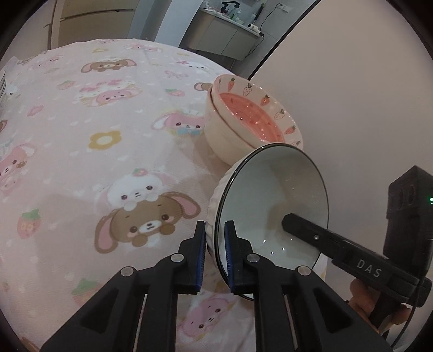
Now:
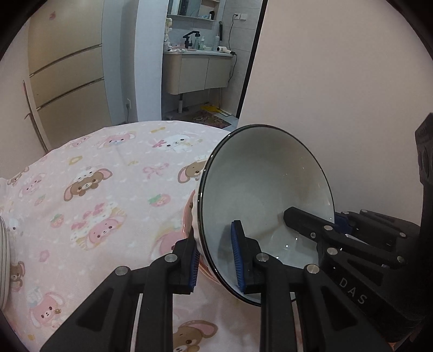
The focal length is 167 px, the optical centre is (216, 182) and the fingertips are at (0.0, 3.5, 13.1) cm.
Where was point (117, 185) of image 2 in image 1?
[138, 72]
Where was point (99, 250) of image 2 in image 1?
[103, 109]
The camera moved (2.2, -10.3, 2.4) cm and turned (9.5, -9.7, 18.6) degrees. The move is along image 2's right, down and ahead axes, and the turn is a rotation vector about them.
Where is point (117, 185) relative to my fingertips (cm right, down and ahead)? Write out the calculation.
In image 1: (138, 72)
Lens distortion: too large to triangulate
Depth by eye ≈ 23.0 cm
Right of the camera ≈ -15.7 cm
Down from the camera ≈ 0.4 cm
Offset = (right, down, depth) - fingertips = (-15.7, 0.4, 23.0) - (0.0, 3.5, 13.1) = (-15.7, -3.1, 9.9) cm
Between the fingers? no
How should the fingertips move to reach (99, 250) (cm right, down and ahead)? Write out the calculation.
In image 1: (103, 109)
Lens distortion: too large to triangulate
Depth by eye ≈ 15.8 cm
Right of the camera ≈ -14.6 cm
Down from the camera ≈ 8.5 cm
Offset = (right, down, depth) - fingertips = (-14.6, 8.5, 15.8) - (0.0, 3.5, 13.1) = (-14.6, 5.0, 2.7) cm
Between the fingers? no
